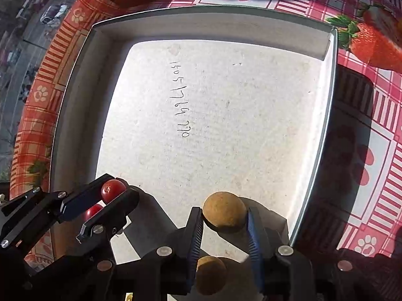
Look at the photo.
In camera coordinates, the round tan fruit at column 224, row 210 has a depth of 0.11 meters.
